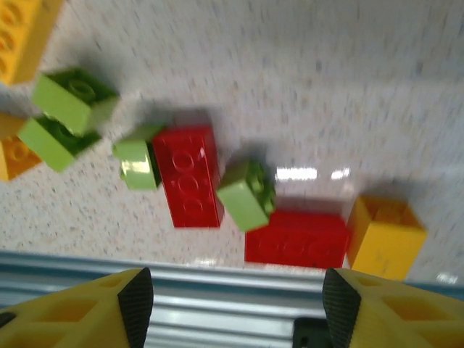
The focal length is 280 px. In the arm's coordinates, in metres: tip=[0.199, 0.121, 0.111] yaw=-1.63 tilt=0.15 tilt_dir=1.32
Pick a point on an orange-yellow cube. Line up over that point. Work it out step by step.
Orange-yellow cube: at (384, 235)
Where the gripper would land: (255, 182)
Offset right in the image ≈ 0.074 m
Offset up in the image ≈ -0.028 m
Image right, in the arm's axes = (cos(yaw), sin(yaw)) = (cos(-1.63), sin(-1.63)) = (-0.059, -0.998)
Image up, in the arm's axes = (-sin(yaw), cos(yaw)) = (0.998, -0.059)
Move = offset right × image right + offset up × image up = 0.074 × (-0.059, -0.998) + (-0.028) × (0.998, -0.059) = (-0.032, -0.072) m
New position = tip + move = (0.199, 0.121) + (-0.032, -0.072) = (0.167, 0.049) m
Distance to move = √((-0.032)² + (-0.072)²) = 0.079 m
Lined up before moving (within 0.02 m)? 0.079 ≥ 0.02, so no
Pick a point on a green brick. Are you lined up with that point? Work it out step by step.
Green brick: at (246, 194)
Where the gripper would land: (255, 182)
Offset right in the image ≈ -0.005 m
Offset up in the image ≈ -0.005 m
Image right, in the arm's axes = (cos(yaw), sin(yaw)) = (cos(-1.63), sin(-1.63)) = (-0.059, -0.998)
Image up, in the arm's axes = (-sin(yaw), cos(yaw)) = (0.998, -0.059)
Move = offset right × image right + offset up × image up = -0.005 × (-0.059, -0.998) + (-0.005) × (0.998, -0.059) = (-0.005, 0.005) m
New position = tip + move = (0.199, 0.121) + (-0.005, 0.005) = (0.194, 0.126) m
Distance to move = √((-0.005)² + 0.005²) = 0.007 m
Lined up (within 0.02 m)? 0.007 < 0.02, so yes
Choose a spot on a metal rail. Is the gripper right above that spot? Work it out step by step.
Metal rail: at (217, 268)
Where the gripper would land: (255, 182)
Offset right in the image ≈ -0.032 m
Offset up in the image ≈ -0.097 m
Image right, in the arm's axes = (cos(yaw), sin(yaw)) = (cos(-1.63), sin(-1.63)) = (-0.059, -0.998)
Image up, in the arm's axes = (-sin(yaw), cos(yaw)) = (0.998, -0.059)
Move = offset right × image right + offset up × image up = -0.032 × (-0.059, -0.998) + (-0.097) × (0.998, -0.059) = (-0.095, 0.038) m
New position = tip + move = (0.199, 0.121) + (-0.095, 0.038) = (0.104, 0.159) m
Distance to move = √((-0.095)² + 0.038²) = 0.102 m
Lined up (within 0.02 m)? 0.102 ≥ 0.02, so no
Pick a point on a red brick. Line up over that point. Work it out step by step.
Red brick: at (194, 174)
Where the gripper would land: (255, 182)
Offset right in the image ≈ -0.037 m
Offset up in the image ≈ 0.001 m
Image right, in the arm's axes = (cos(yaw), sin(yaw)) = (cos(-1.63), sin(-1.63)) = (-0.059, -0.998)
Image up, in the arm's axes = (-sin(yaw), cos(yaw)) = (0.998, -0.059)
Move = offset right × image right + offset up × image up = -0.037 × (-0.059, -0.998) + 0.001 × (0.998, -0.059) = (0.003, 0.037) m
New position = tip + move = (0.199, 0.121) + (0.003, 0.037) = (0.202, 0.158) m
Distance to move = √(0.003² + 0.037²) = 0.037 m
Lined up before moving (within 0.02 m)? 0.037 ≥ 0.02, so no
